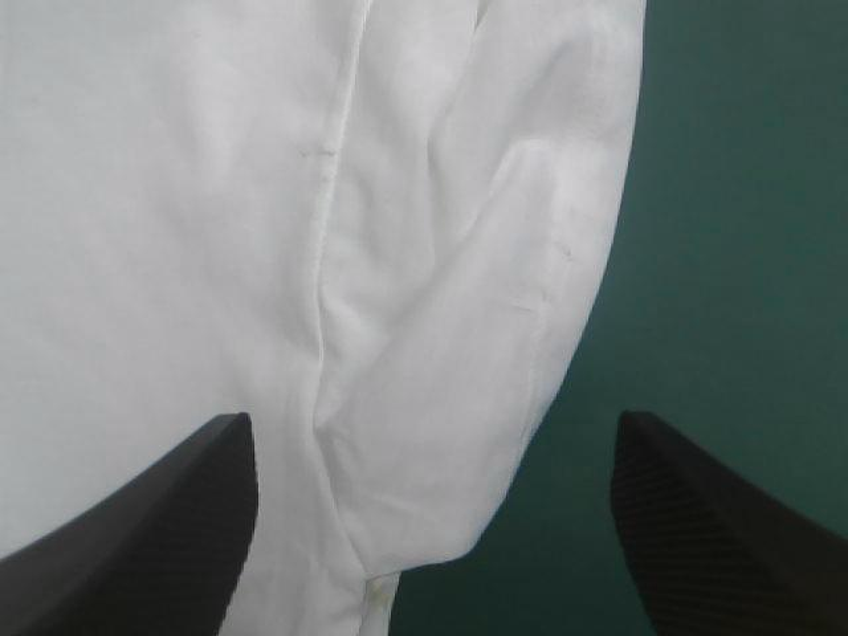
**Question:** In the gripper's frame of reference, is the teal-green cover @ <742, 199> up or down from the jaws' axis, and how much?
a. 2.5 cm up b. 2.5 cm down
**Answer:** a. 2.5 cm up

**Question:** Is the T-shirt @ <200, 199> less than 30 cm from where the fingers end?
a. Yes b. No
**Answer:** a. Yes

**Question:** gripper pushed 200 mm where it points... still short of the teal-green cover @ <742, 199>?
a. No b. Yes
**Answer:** a. No

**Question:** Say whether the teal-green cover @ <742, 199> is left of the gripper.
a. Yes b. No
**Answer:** b. No

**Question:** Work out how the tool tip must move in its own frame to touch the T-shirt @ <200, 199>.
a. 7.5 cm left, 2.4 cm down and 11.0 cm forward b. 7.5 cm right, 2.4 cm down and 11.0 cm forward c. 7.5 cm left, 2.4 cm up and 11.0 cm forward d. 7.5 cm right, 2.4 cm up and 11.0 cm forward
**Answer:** c. 7.5 cm left, 2.4 cm up and 11.0 cm forward

